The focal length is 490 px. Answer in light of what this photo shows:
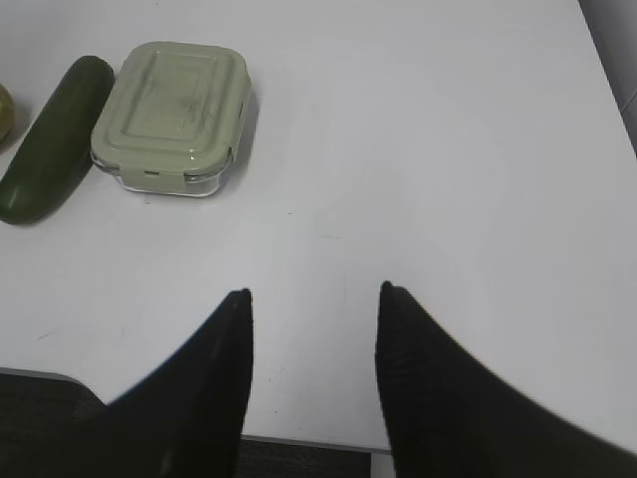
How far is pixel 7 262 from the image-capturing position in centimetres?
36.2

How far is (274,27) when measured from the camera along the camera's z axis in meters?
0.537

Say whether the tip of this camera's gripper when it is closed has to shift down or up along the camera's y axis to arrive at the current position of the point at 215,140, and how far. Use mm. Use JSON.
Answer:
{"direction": "up", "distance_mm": 85}

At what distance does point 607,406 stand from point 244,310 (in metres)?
0.326

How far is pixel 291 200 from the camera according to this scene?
0.411 metres

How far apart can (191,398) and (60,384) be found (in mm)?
303

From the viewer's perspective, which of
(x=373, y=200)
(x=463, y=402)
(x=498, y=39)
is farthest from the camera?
(x=498, y=39)

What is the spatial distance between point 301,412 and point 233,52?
0.295 meters

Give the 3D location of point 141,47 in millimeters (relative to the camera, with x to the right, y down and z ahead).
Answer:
(-151, -146, 415)

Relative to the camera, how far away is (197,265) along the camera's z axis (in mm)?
371

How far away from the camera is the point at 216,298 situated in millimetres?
357

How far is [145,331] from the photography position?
1.116 feet

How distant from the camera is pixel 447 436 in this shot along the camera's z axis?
0.230ft

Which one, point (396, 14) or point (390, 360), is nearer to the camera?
point (390, 360)

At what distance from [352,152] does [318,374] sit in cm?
20.3

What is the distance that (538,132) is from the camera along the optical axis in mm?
473

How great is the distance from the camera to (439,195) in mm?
423

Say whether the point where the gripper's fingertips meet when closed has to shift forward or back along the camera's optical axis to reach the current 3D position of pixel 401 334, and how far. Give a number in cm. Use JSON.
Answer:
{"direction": "back", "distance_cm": 2.4}

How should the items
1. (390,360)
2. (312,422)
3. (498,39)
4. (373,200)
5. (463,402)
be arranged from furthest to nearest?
(498,39) > (373,200) > (312,422) > (390,360) > (463,402)

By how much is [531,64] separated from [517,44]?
0.035m

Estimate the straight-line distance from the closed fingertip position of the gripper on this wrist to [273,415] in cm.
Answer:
22.0

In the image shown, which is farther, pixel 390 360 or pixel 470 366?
pixel 390 360

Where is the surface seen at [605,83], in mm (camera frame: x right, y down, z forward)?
(301, -145, 521)

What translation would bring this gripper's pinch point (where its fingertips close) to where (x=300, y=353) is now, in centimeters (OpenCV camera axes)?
(-1.3, 6.6, 21.7)

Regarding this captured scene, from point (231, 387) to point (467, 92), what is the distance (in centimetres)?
46.8

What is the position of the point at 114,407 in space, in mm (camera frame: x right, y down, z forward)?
(-30, 27, 72)

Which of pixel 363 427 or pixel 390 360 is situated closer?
pixel 390 360
